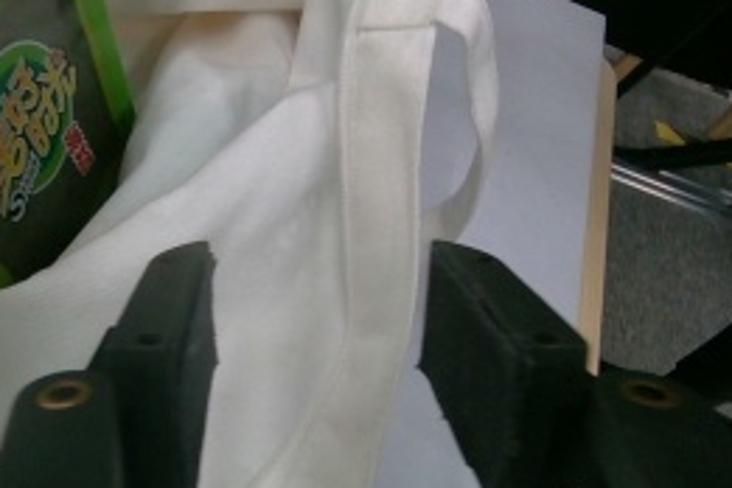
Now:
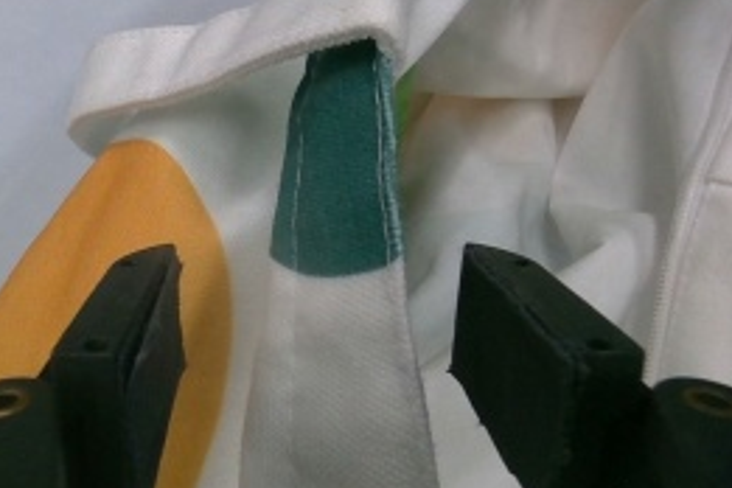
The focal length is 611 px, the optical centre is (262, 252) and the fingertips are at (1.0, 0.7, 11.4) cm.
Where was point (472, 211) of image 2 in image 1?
[185, 103]
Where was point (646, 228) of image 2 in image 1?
[328, 89]
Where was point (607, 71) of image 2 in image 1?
out of view
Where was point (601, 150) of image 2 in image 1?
[314, 42]
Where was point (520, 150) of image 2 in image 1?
[245, 54]
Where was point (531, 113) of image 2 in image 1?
[260, 23]
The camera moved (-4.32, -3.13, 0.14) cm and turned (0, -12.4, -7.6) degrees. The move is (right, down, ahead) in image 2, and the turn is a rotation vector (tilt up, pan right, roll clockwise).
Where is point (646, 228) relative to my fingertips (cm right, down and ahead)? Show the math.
Match in image 1: (328, 89)
Lens distortion: small
Corrected for the turn = (328, 89) rotated by (0, 12.4, 7.6) degrees = (490, 100)
Parallax in x = 490 - 646 = -156 px
Pixels from centre = 490 - 262 = 228 px
Depth = (focal length × move right - pixels from centre × move ahead) / parallax = (611 × (-4.32) - 228 × 0.14) / (-156) = (-2639.52 - 31.92) / (-156) = -2671.44 / (-156) = 17.1 cm
Right of the camera ≈ 10.9 cm
Down from the camera ≈ -0.7 cm
Offset = (right, down, depth) - fingertips = (10.9, -0.7, 17.1) - (1.0, 0.7, 11.4) = (9.9, -1.4, 5.7) cm
Would the fingertips close on that exact spot? no
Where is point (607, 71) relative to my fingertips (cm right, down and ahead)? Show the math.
Match in image 1: out of view, so can't triangulate
Depth ≈ 24.1 cm
Right of the camera ≈ 13.8 cm
Down from the camera ≈ -7.2 cm
Offset = (right, down, depth) - fingertips = (13.8, -7.2, 24.1) - (1.0, 0.7, 11.4) = (12.8, -7.9, 12.7) cm
Would the fingertips close on that exact spot? no
